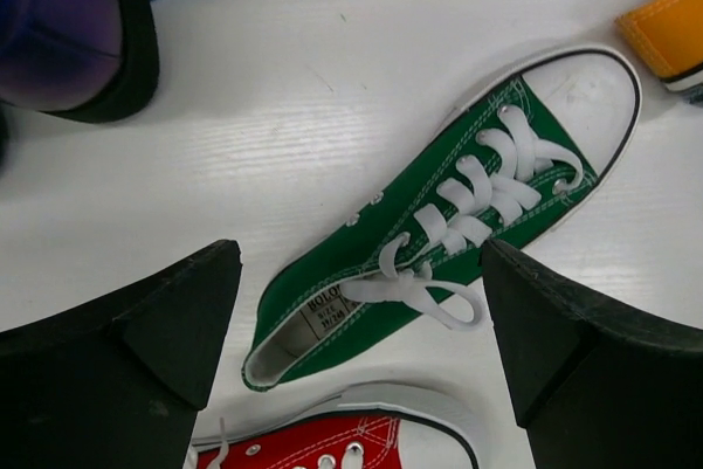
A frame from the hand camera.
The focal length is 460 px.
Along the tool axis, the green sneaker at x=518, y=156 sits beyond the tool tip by eighty millimetres.
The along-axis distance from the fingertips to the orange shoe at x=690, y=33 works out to one hundred twenty-six millimetres.
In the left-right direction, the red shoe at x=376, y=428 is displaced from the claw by five millimetres to the right.
